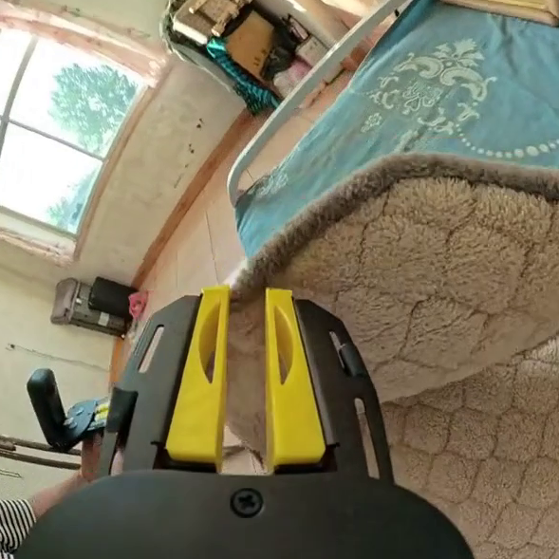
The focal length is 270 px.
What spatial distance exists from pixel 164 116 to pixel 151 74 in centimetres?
39.8

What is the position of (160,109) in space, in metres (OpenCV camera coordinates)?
(-0.983, -1.499, 1.905)

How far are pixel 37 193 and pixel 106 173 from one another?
3.352 feet

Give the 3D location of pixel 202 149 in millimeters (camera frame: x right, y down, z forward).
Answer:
(-702, -1245, 2296)

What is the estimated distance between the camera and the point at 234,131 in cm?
223.1

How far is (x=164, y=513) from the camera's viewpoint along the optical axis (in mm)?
36

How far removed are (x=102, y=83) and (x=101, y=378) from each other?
3381mm

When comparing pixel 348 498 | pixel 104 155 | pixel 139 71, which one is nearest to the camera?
pixel 348 498

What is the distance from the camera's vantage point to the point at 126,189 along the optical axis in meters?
2.324

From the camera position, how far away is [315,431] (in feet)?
0.206

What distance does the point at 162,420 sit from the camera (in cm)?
5.8

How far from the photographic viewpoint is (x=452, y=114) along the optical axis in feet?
1.118

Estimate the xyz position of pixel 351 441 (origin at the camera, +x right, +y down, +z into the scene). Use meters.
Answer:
(0.020, 0.041, 0.060)

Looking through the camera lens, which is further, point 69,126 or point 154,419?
point 69,126

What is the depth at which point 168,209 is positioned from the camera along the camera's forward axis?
2638 millimetres

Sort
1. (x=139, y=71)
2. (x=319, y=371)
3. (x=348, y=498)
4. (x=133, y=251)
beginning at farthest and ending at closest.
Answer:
1. (x=133, y=251)
2. (x=139, y=71)
3. (x=319, y=371)
4. (x=348, y=498)

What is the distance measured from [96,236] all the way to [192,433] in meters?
3.288

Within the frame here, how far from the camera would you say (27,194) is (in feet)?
6.749

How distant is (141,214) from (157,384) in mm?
2981

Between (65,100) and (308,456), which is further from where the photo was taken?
(65,100)

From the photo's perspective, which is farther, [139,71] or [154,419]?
[139,71]

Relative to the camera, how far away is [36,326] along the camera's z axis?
246.8cm

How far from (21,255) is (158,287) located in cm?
201.2
